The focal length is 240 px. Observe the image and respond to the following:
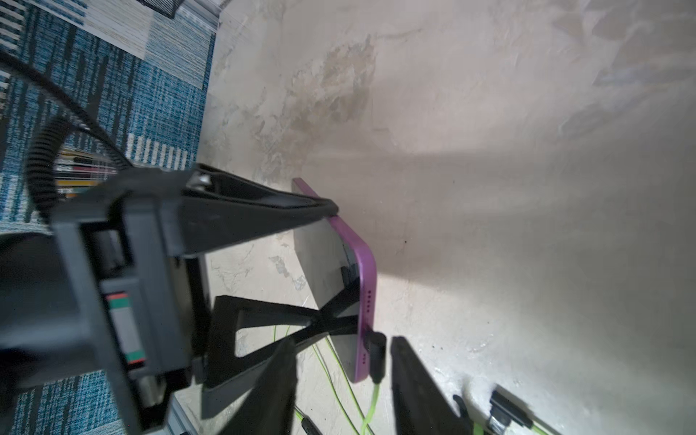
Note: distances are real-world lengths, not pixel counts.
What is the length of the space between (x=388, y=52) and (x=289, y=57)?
6.56 inches

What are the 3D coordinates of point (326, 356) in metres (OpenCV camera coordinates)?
(-0.016, 0.122, 0.227)

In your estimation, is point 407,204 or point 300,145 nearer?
point 407,204

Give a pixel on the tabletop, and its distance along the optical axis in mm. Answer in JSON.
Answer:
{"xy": [489, 188], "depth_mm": 159}

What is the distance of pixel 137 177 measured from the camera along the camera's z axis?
0.10m

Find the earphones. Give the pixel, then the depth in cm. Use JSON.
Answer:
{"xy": [377, 363], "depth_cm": 10.8}

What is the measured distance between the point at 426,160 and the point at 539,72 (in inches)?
3.16

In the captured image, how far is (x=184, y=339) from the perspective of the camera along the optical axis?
0.10 meters

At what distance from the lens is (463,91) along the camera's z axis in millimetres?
177

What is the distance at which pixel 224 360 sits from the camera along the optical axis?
0.403 ft

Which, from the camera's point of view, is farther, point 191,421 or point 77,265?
point 191,421

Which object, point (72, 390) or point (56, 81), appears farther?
point (72, 390)

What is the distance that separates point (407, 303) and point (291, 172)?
0.626ft

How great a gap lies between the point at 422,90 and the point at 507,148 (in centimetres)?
8.0

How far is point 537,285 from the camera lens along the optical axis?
13.8 centimetres

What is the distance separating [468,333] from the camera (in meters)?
0.16

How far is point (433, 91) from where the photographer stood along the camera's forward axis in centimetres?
19.2

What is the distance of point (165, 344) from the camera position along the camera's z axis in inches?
3.76

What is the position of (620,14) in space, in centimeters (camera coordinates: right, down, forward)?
(14.7, -10.0, 13.0)
